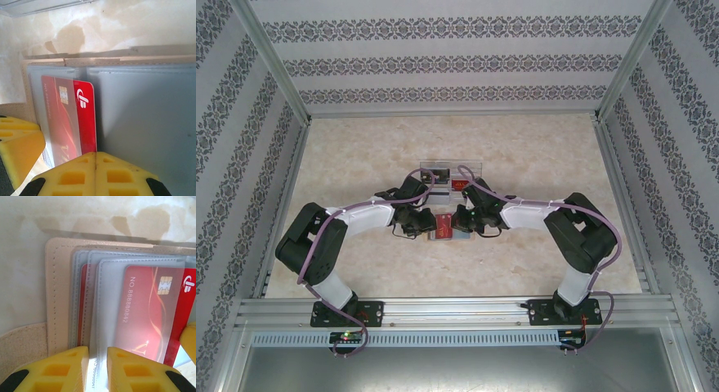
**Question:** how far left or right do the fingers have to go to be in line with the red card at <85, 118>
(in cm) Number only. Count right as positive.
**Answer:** -0.7

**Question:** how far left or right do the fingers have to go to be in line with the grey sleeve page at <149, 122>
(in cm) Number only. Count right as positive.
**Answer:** 2.5

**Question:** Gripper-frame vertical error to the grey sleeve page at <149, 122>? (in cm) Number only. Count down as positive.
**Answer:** -2.8

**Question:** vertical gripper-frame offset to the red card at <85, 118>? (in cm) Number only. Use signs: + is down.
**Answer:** -2.1

